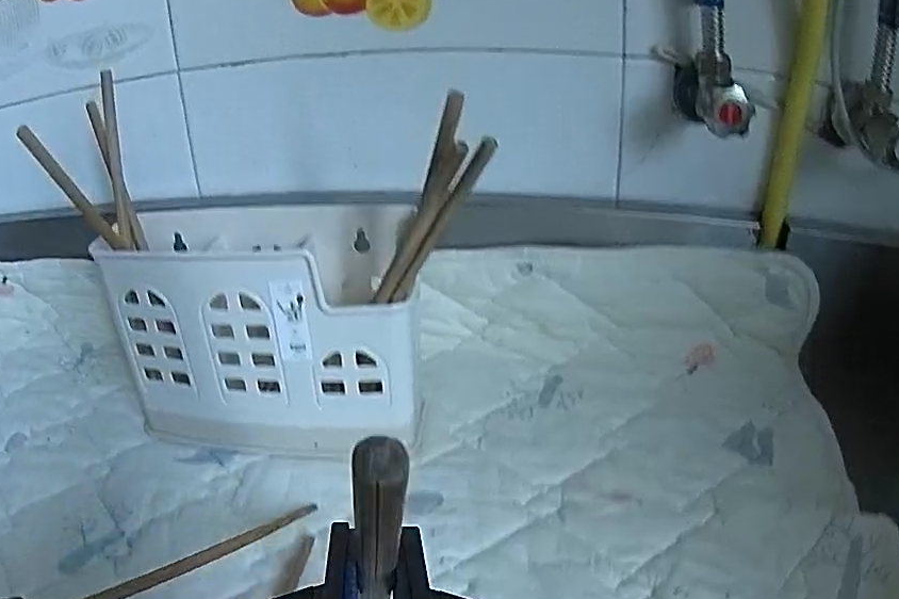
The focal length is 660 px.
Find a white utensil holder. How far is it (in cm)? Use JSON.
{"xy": [251, 336], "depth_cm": 37.2}
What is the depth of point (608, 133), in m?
0.421
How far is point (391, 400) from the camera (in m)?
0.389
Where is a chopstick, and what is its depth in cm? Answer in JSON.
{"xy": [103, 230], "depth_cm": 36.0}
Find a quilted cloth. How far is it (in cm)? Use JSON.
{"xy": [631, 471], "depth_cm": 37.6}
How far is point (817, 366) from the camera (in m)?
0.442
